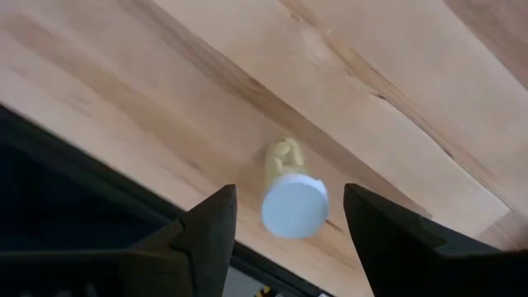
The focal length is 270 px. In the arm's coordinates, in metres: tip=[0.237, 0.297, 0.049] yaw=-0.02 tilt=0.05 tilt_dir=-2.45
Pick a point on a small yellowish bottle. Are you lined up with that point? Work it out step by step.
Small yellowish bottle: at (290, 191)
Going straight down, the gripper lands at: (294, 194)
Offset right in the picture ~ -0.002 m
Offset up in the picture ~ 0.007 m
Picture right, in the arm's axes = (cos(yaw), sin(yaw)) = (cos(-0.02), sin(-0.02)) = (1.000, -0.020)
Picture up, in the arm's axes = (-sin(yaw), cos(yaw)) = (0.020, 1.000)
Move = offset right * picture right + offset up * picture up = -0.002 * (1.000, -0.020) + 0.007 * (0.020, 1.000) = (-0.002, 0.007) m
New position = tip + move = (0.237, 0.297) + (-0.002, 0.007) = (0.235, 0.304) m
Distance to move = sqrt((-0.002)**2 + 0.007**2) = 0.007 m
Lined up (within 0.02 m)? 0.007 < 0.02, so yes
